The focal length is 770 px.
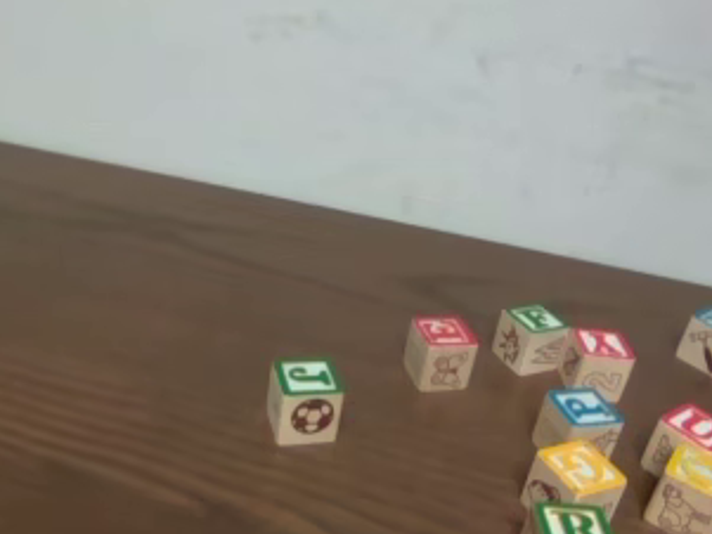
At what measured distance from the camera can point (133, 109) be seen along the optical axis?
2.114 ft

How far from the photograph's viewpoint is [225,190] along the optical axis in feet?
2.117

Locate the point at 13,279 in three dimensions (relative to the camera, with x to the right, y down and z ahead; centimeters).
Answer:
(-21.4, 0.8, 46.8)

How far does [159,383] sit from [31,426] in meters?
0.068

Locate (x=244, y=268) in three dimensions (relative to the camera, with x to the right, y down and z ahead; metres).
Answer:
(-0.077, 0.001, 0.525)

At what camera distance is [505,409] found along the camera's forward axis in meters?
0.424

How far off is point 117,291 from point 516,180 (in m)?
0.315

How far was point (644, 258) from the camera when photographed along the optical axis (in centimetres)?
61.5

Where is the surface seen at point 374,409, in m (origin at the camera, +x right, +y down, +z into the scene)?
(0.009, 0.076, 0.406)

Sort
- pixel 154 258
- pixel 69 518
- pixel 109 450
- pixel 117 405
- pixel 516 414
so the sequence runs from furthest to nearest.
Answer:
pixel 154 258 → pixel 516 414 → pixel 117 405 → pixel 109 450 → pixel 69 518

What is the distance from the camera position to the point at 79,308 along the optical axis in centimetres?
45.2

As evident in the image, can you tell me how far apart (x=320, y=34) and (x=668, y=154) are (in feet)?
0.894

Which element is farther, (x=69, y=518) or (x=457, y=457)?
(x=457, y=457)

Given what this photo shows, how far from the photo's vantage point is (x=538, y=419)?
0.395m

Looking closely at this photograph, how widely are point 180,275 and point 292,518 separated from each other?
0.224 metres

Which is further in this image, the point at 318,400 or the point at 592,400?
the point at 592,400

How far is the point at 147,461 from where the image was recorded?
0.345 m

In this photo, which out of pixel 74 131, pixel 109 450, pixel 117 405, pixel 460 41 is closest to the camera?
pixel 109 450

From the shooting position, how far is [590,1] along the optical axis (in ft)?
1.797

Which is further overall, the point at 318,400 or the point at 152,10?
the point at 152,10

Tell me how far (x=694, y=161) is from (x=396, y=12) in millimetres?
243

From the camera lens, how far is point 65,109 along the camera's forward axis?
2.154 feet

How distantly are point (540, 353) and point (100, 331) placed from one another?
255 millimetres
